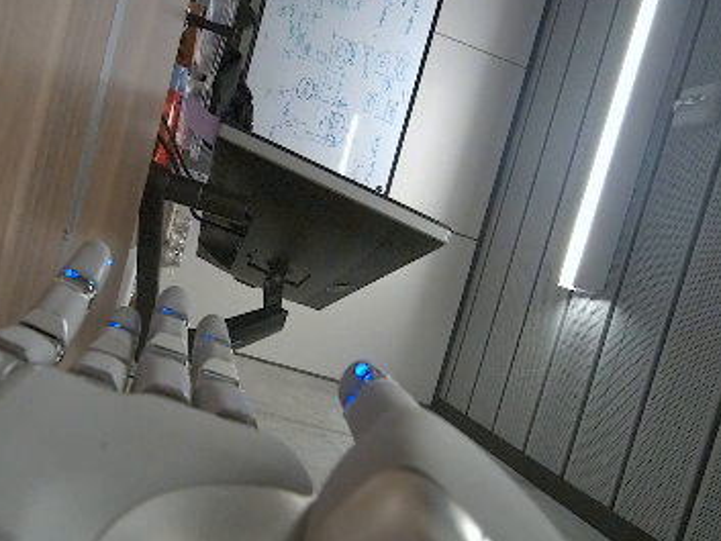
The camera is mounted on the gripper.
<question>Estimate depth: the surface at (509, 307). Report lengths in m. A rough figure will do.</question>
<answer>2.32 m</answer>
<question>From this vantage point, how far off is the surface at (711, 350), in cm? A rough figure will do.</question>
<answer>157 cm</answer>
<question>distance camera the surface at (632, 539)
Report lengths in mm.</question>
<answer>1593 mm</answer>
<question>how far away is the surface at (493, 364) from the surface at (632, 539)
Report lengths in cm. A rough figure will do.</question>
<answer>83 cm</answer>
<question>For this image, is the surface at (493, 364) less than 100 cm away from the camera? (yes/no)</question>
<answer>no</answer>
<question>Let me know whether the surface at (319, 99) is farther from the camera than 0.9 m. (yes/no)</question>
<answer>yes</answer>
